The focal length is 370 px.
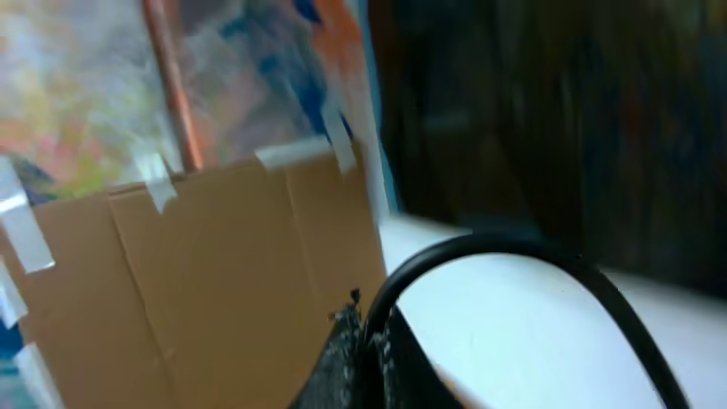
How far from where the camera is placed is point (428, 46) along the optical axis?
940mm

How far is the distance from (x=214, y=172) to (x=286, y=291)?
0.354 m

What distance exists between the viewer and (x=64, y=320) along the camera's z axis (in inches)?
30.50

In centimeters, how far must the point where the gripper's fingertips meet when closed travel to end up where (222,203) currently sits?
83.9

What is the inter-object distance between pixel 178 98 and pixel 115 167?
7.82 inches

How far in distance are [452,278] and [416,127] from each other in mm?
415

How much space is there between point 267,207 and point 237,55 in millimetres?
359

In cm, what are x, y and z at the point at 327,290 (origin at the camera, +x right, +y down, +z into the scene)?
(-8.9, 24.0, 101.1)

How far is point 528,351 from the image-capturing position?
650 millimetres

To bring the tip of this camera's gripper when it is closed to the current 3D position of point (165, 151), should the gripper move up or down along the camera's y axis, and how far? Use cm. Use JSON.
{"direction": "up", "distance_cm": 14.7}

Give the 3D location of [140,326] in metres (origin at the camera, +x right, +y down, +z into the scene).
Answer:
(-0.502, 0.283, 0.834)

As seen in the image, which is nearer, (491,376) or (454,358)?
(491,376)

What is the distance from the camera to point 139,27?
756 mm

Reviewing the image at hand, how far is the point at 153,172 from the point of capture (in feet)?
2.637

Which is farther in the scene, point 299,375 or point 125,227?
point 299,375

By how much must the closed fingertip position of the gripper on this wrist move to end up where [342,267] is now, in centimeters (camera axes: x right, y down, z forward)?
(-4.8, 14.4, 92.3)

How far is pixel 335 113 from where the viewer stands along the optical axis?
37.36 inches

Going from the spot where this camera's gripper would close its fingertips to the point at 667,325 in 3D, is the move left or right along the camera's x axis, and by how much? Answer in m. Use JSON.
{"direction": "right", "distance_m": 0.363}

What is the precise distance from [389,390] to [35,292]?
972mm

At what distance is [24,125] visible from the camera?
70.4 centimetres

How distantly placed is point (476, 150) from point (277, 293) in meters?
0.632

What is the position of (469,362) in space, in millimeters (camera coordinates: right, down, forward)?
(246, 360, 824)

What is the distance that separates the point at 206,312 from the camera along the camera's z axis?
0.888 meters

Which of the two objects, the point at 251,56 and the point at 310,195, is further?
the point at 310,195

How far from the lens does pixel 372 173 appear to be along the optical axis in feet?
3.325
